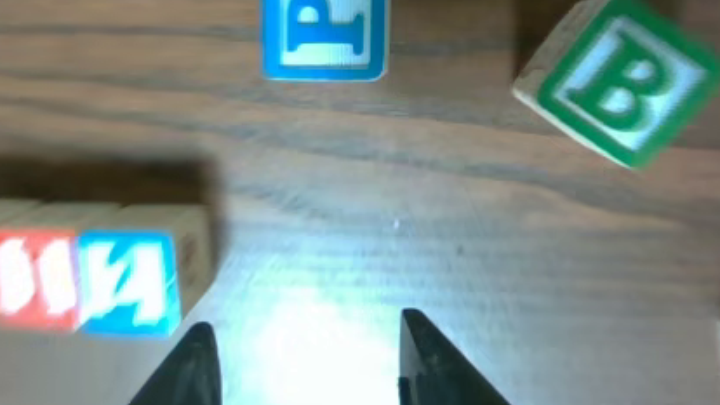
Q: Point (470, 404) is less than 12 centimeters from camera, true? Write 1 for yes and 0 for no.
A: 1
